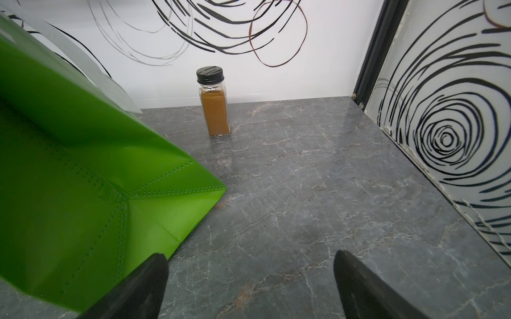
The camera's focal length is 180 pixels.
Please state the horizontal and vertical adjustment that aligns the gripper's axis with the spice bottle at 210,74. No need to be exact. 2 inches to the left / 3 inches up.
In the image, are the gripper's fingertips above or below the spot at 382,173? Below.
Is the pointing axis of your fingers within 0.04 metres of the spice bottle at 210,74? No.
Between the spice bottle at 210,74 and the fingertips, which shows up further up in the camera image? The spice bottle at 210,74.
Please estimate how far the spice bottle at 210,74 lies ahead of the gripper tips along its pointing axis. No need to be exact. Approx. 9 inches.
